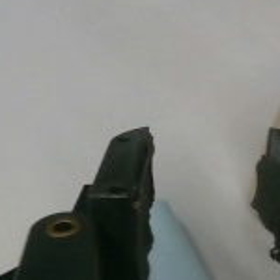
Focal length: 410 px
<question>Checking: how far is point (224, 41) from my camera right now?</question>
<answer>11.9 inches</answer>
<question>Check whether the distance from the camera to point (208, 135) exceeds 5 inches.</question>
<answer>Yes</answer>
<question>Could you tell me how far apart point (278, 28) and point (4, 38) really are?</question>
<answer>8.2 inches</answer>
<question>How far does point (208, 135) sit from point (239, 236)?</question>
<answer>2.6 inches</answer>
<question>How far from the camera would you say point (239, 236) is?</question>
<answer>8.0 inches</answer>
